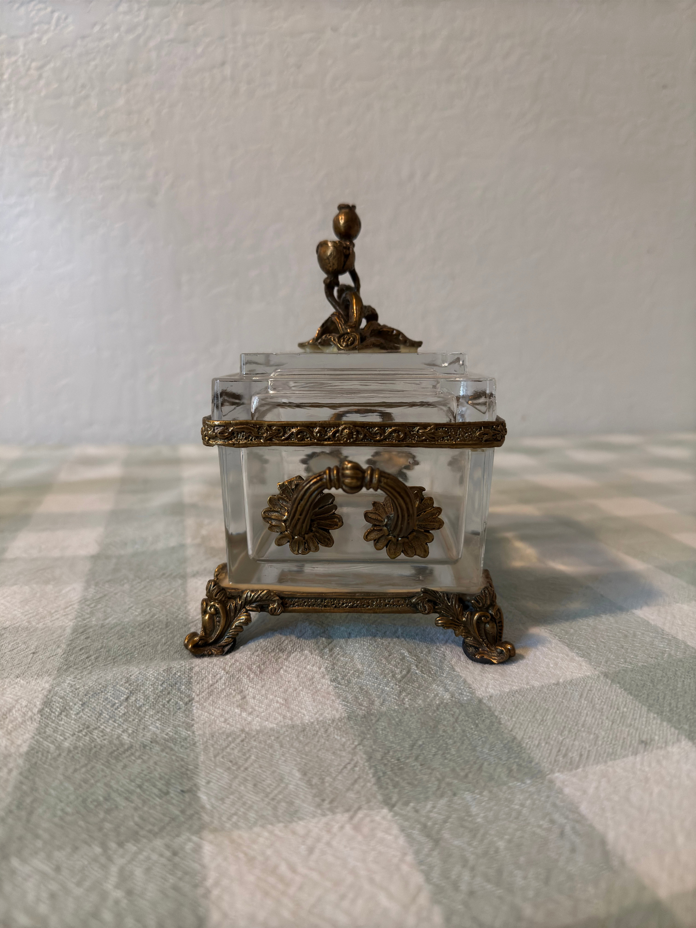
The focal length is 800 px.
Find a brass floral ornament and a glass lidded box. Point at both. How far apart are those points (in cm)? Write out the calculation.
Brass floral ornament: at (320, 514), depth ≈ 26.1 cm
Glass lidded box: at (353, 478), depth ≈ 24.4 cm
Difference across the image ≈ 1.6 cm
Depth difference = 26.1 - 24.4 = 1.7 cm
Distance = √(difference across the image² + depth difference²) = √(1.6² + 1.7²) = 2.3 cm
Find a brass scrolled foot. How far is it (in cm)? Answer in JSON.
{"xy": [470, 621], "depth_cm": 25.9}
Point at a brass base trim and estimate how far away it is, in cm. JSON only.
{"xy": [426, 600], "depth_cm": 26.0}
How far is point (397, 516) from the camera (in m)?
0.26
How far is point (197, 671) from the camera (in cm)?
25.5
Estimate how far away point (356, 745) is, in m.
0.22
